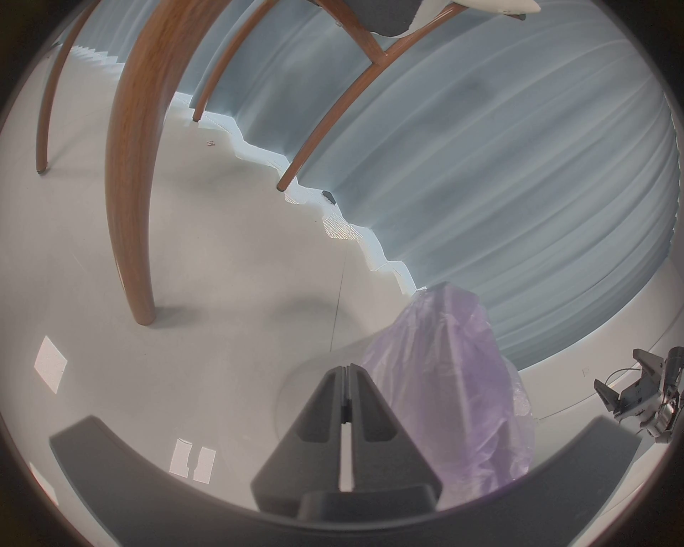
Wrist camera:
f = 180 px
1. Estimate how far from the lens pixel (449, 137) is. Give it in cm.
36.5
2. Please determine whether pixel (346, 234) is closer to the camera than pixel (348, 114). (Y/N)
N
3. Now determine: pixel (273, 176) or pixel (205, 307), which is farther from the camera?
pixel (273, 176)
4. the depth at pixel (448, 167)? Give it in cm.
42.6
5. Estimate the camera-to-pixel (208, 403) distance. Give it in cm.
16.3
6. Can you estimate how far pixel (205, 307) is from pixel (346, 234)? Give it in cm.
47.1
